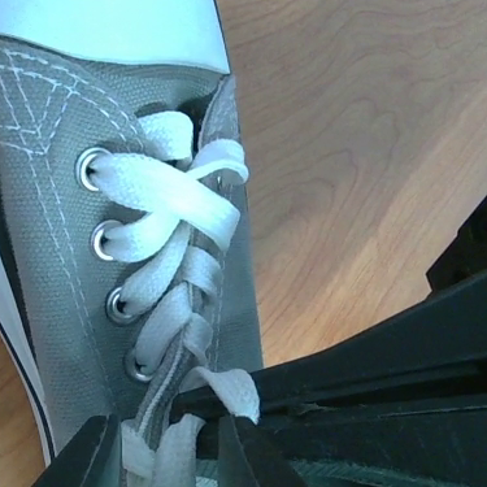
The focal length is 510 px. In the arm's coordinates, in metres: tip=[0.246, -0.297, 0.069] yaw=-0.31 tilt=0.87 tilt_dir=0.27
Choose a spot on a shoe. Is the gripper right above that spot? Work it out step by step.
Shoe: at (87, 169)
Where the gripper would land: (35, 397)
Gap right in the image ≈ -0.007 m (as if seen from straight overhead; perspective puts the point's pixel right of the landing spot)
Gap up in the image ≈ 0.054 m
Image right, in the arm's axes = (cos(yaw), sin(yaw)) = (cos(-0.31), sin(-0.31)) = (0.952, -0.305)
Image up, in the arm's axes = (-sin(yaw), cos(yaw)) = (0.305, 0.952)
Move = gap right × image right + gap up × image up = -0.007 × (0.952, -0.305) + 0.054 × (0.305, 0.952) = (0.010, 0.054) m
New position = tip + move = (0.246, -0.297) + (0.010, 0.054) = (0.256, -0.243) m
Length of the move = √(0.010² + 0.054²) = 0.055 m
Lined up (within 0.02 m)? 0.055 ≥ 0.02, so no
